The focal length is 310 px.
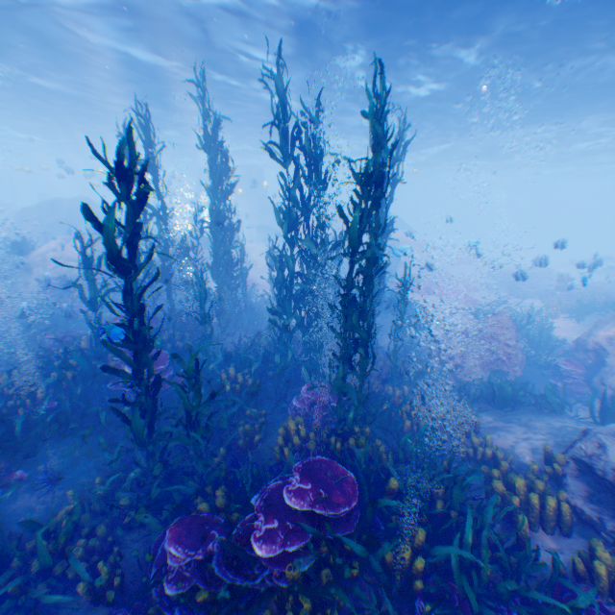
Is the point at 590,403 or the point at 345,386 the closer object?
the point at 345,386

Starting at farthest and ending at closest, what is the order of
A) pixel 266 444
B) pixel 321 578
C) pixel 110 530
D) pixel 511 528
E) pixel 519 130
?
pixel 519 130 > pixel 266 444 > pixel 110 530 > pixel 511 528 > pixel 321 578

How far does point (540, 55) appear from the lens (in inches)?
555

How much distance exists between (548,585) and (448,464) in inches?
74.5

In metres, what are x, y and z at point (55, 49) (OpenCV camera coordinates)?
(-12.73, -13.03, 15.52)

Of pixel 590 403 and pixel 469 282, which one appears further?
pixel 469 282

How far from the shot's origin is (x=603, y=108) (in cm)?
2002

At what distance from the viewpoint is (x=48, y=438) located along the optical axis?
6.51m

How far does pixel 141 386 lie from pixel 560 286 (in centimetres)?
2518

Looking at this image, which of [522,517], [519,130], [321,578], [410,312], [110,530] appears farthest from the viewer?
[519,130]

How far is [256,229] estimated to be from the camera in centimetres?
3597

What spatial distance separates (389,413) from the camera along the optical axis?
26.3ft

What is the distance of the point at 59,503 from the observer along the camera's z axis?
5.68 metres

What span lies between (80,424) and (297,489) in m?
5.40

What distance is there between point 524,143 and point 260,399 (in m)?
35.9

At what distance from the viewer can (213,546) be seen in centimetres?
440

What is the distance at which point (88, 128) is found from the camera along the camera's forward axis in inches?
1230

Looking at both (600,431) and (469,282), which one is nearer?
(600,431)

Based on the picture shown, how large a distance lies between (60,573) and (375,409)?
6.56m

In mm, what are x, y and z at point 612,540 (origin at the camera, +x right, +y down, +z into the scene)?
(4294, 3280, 4328)

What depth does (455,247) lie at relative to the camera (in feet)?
210

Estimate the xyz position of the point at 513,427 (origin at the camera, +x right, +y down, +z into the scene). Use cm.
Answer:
(519, 302, 775)

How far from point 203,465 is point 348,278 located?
169 inches
